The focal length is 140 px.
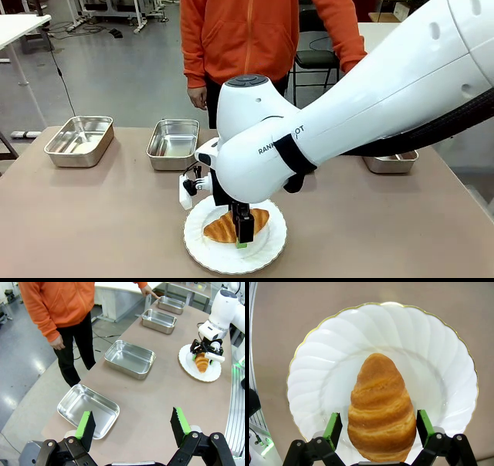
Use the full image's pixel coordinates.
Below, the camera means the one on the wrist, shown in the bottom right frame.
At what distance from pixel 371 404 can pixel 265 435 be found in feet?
1.77

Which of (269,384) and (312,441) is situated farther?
(269,384)

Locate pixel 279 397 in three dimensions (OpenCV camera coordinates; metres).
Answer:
(-0.126, 0.029, 0.159)

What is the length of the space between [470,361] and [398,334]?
7.7 centimetres

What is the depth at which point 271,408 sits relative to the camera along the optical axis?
0.553ft

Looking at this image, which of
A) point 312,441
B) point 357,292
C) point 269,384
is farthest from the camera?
point 269,384

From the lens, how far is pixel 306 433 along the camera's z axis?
157mm

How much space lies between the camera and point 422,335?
0.362 ft

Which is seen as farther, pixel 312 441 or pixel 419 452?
pixel 419 452

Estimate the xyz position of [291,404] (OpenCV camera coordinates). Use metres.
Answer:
(-0.094, 0.032, 0.142)

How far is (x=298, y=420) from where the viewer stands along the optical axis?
150mm

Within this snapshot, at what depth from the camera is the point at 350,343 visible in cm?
11.9

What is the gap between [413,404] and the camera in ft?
0.46

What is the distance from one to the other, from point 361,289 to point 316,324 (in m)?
0.06

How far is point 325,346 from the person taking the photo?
12.0cm

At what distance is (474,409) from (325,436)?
0.529ft

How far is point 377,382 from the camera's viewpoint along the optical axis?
0.347ft

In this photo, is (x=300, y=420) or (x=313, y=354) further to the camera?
(x=300, y=420)

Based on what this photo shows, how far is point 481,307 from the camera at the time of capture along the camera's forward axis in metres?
0.10

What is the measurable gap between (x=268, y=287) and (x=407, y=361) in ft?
0.62

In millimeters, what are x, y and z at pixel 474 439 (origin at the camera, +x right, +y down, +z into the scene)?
(168, 102, 163)

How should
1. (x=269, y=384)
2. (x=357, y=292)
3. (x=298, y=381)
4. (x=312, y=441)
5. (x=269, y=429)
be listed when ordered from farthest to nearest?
(x=269, y=429)
(x=269, y=384)
(x=298, y=381)
(x=357, y=292)
(x=312, y=441)
